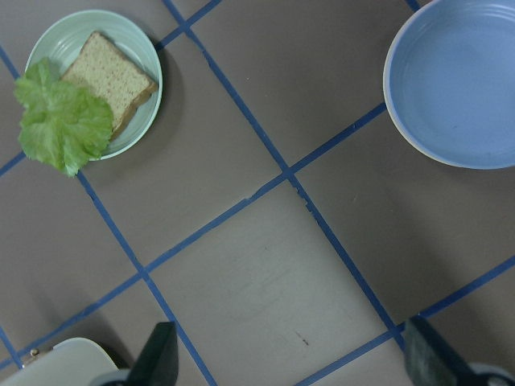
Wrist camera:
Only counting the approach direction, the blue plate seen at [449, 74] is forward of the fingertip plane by 30 centimeters.
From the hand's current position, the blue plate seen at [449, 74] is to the right.
